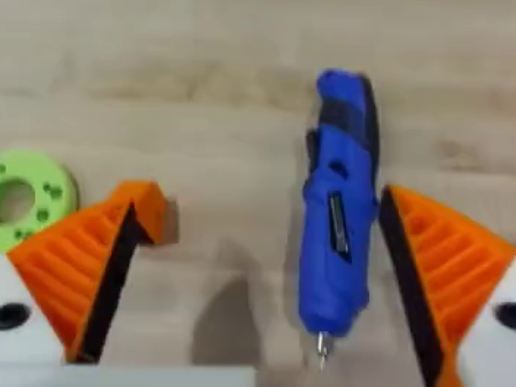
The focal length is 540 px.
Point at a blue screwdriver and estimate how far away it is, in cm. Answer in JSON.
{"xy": [343, 141], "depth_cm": 39.6}
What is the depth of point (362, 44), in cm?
47.4
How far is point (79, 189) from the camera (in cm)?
42.6
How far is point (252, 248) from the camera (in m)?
0.405
